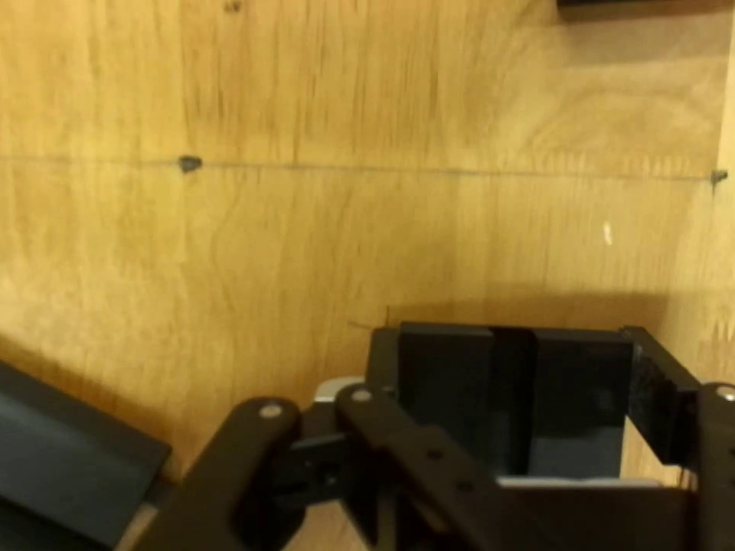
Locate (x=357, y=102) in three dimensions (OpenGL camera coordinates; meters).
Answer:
(-0.002, 0.048, -0.156)

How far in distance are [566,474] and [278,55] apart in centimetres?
13.9

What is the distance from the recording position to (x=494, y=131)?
0.517ft

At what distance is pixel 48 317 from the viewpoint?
163 millimetres

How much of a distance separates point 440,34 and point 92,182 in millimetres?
103

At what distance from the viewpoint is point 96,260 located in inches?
6.34

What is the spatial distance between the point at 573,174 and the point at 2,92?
0.156 m

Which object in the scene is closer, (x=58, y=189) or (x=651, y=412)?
(x=651, y=412)

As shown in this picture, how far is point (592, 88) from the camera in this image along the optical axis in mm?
156

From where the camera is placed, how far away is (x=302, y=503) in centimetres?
11.6

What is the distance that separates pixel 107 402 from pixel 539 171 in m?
0.142

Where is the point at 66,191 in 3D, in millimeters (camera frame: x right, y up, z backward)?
(-81, 23, -158)

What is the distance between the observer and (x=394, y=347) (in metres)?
0.144

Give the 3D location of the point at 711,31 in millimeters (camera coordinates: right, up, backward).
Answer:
(98, 70, -155)

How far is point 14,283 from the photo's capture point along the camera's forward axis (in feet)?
0.530

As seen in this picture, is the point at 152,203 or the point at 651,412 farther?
the point at 152,203

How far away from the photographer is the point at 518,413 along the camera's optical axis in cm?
15.4

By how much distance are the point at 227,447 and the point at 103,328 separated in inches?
3.15

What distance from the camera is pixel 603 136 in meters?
0.159
